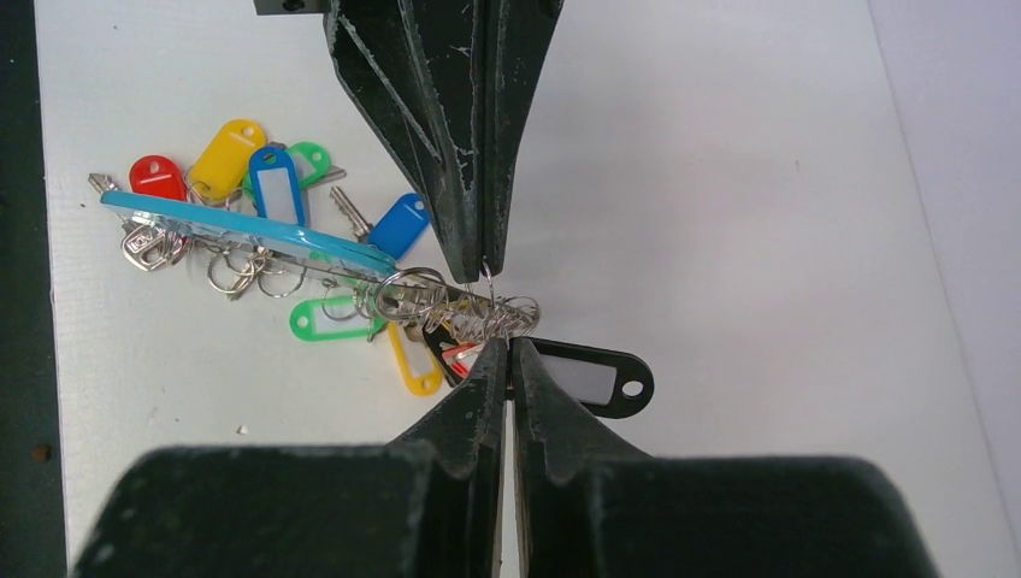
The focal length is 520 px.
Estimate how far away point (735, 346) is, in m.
0.39
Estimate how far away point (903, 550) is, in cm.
3.1
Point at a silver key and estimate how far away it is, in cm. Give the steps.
Location: (359, 225)
Edge pixels: (331, 192), (367, 235)
Span in the image = √((367 − 331)² + (235 − 192)²) = 56 px
Actual span ≈ 3.0 cm
Depth = focal length × actual span / span in the image = 520 × 3.0 / 56 = 27.9 cm
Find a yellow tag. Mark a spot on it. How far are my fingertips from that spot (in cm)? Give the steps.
Where the fingertips would meet: pixel (508, 349), depth ≈ 14.9 cm
Yellow tag: pixel (218, 171), depth ≈ 26.3 cm
Forward = object depth − fingertip depth = 26.3 − 14.9 = 11.4 cm
Right of the fingertips ≈ -15.0 cm
Down from the fingertips ≈ -7.8 cm
Straight-line distance = √(forward² + right² + down²) = √(11.4² + (-15.0)² + (-7.8)²) = 20.4 cm
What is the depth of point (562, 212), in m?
0.35
